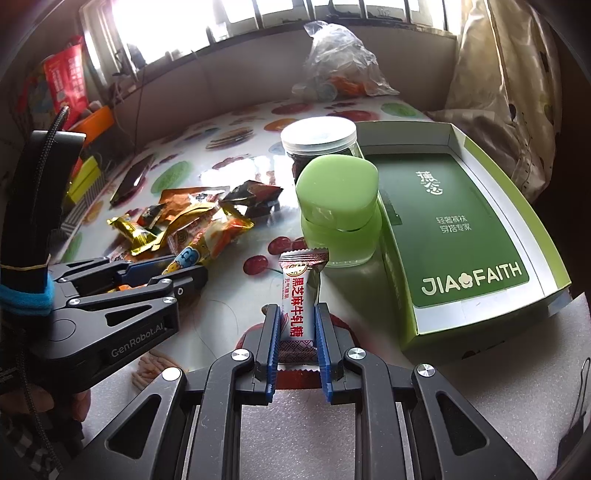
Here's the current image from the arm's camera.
(1) As seen in the photo, which lies farther from the camera: the green jar near (338, 211) or the green box near (480, 229)? Answer in JSON.
Solution: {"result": "green box"}
(2) Of the surface at (456, 138) and the white sesame candy near (297, 298), which lies nearer to the camera? Answer in JSON.
Solution: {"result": "white sesame candy near (297, 298)"}
(3) Farther one, the surface at (365, 315) or the surface at (298, 99)? Answer in JSON.
Solution: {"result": "surface at (298, 99)"}
(4) Any idea how far the green box near (480, 229) is from the white sesame candy near (297, 298)? Use meters. Answer in JSON.
Solution: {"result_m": 0.171}
(5) From the camera, how far is the surface at (373, 183)? Use meters. Answer in JSON.
Solution: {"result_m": 0.119}
(6) Say whether the surface at (250, 176) sits closer to the lens than the surface at (135, 366) does. Answer in JSON.
Solution: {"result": false}
